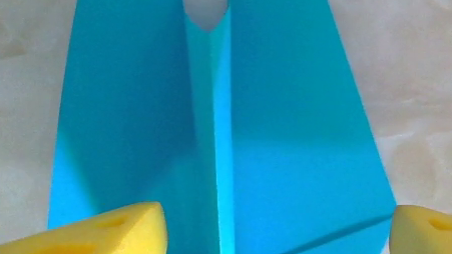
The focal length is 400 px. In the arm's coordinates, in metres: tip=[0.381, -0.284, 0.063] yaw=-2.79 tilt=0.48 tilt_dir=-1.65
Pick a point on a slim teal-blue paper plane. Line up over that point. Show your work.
Slim teal-blue paper plane: pixel (234, 124)
Going straight down, the gripper lands at: (251, 175)
Gap right in the image ≈ -0.006 m
Gap up in the image ≈ 0.017 m
Image right, in the arm's axes = (cos(yaw), sin(yaw)) = (cos(-2.79), sin(-2.79)) = (-0.939, -0.344)
Image up, in the arm's axes = (-sin(yaw), cos(yaw)) = (0.344, -0.939)
Move = gap right * image right + gap up * image up = -0.006 * (-0.939, -0.344) + 0.017 * (0.344, -0.939) = (0.011, -0.014) m
Target = tip + move = (0.381, -0.284) + (0.011, -0.014) = (0.392, -0.298) m
Distance to move = sqrt(0.011^2 + (-0.014)^2) = 0.018 m
Lined up before moving (within 0.02 m)? 0.018 < 0.02, so yes
